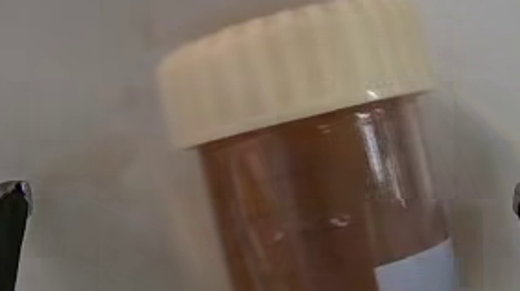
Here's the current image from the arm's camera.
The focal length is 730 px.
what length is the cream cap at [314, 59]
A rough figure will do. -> 3cm
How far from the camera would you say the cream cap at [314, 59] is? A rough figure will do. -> 9cm
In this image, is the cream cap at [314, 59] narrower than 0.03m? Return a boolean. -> True
